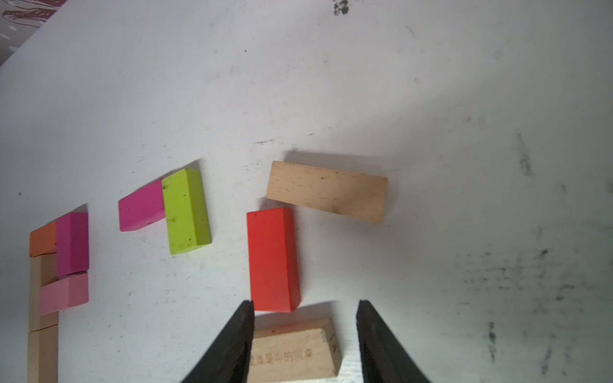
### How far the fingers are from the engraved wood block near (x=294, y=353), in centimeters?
The gap is 5.2 centimeters.

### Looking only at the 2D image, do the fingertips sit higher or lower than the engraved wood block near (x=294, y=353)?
The fingertips are higher in the 2D image.

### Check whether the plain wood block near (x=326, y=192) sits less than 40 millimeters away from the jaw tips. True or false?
False.

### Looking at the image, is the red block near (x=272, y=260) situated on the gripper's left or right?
From what I can see, left.

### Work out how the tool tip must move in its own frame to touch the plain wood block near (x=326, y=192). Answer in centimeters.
The gripper should go 1.2 centimeters right, 2.8 centimeters up and 5.3 centimeters forward.

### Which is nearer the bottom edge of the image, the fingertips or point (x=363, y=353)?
Point (x=363, y=353) is nearer the bottom of the image than the fingertips.

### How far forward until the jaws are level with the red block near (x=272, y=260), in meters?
0.043 meters ahead.

